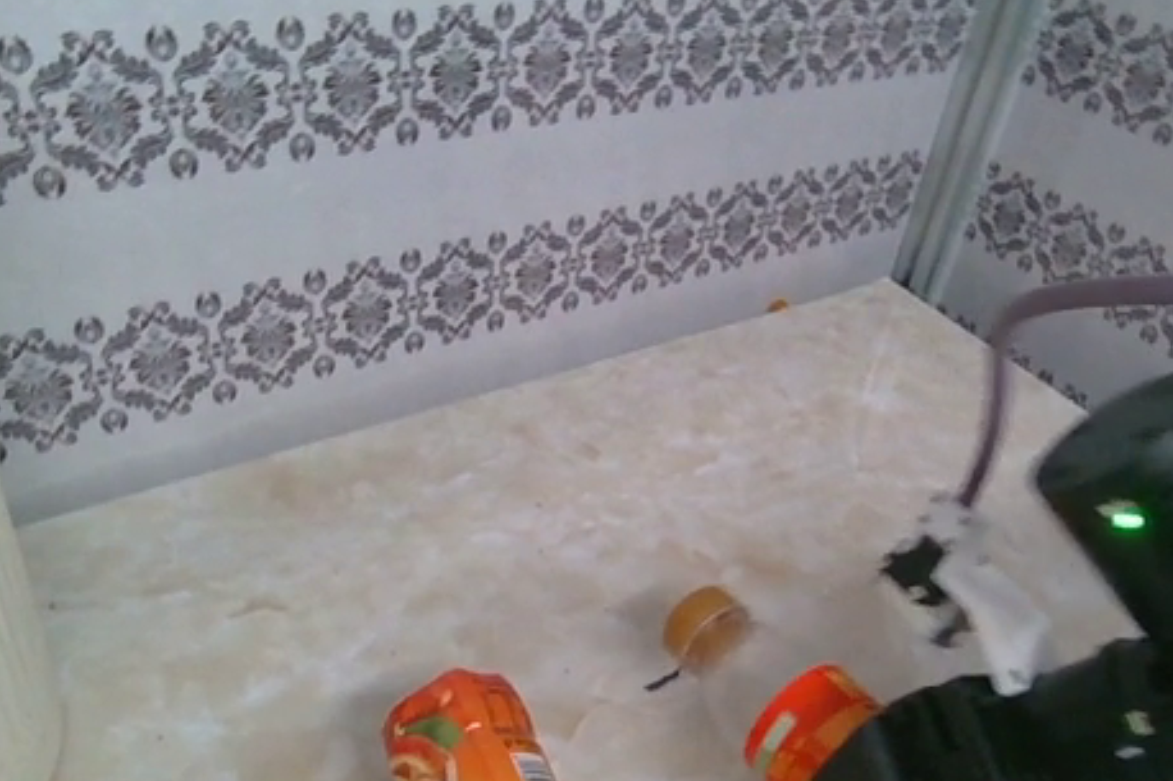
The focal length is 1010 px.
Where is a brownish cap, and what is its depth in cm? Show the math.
Location: (705, 623)
Edge pixels: (674, 656), (732, 598)
Size in pixels = √((732 − 674)² + (656 − 598)²) = 82 px
Actual size ≈ 4.0 cm
Distance = focal length × actual size / size in pixels = 1010 × 4.0 / 82 = 49.3 cm
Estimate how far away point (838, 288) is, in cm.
87.2
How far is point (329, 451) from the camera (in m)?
0.61
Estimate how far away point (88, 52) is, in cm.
43.5
